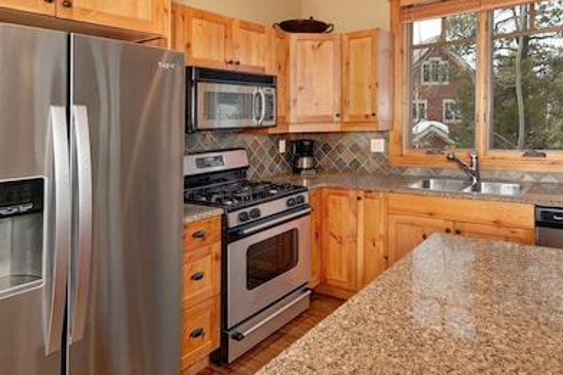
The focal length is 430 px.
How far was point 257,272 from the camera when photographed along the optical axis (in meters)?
2.68

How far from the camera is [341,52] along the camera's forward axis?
3.42 m

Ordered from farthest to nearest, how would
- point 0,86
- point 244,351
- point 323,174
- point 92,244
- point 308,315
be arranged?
1. point 323,174
2. point 308,315
3. point 244,351
4. point 92,244
5. point 0,86

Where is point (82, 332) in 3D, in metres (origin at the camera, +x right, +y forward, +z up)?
(-0.73, 1.69, -0.53)

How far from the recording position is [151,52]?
1.85 m

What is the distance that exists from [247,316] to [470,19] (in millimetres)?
2685

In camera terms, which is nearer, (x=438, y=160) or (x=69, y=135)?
(x=69, y=135)

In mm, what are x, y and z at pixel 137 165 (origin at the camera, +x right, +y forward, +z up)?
(-584, 1836, 92)

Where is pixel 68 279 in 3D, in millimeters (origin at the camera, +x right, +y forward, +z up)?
(-743, 1613, -321)

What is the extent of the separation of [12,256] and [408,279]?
132 cm

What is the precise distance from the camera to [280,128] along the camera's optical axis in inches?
130

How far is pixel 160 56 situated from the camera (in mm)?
1887

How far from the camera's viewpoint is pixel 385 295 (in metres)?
1.10

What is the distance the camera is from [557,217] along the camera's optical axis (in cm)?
226

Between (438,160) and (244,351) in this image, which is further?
(438,160)

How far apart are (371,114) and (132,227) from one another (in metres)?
2.14

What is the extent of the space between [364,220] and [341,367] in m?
2.38

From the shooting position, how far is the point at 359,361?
2.65ft

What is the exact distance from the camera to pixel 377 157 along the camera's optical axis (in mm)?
3648

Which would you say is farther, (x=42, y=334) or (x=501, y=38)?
(x=501, y=38)

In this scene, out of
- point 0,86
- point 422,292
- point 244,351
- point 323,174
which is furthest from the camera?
point 323,174

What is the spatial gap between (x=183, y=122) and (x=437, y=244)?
4.12ft

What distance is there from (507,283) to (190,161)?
2.21 m
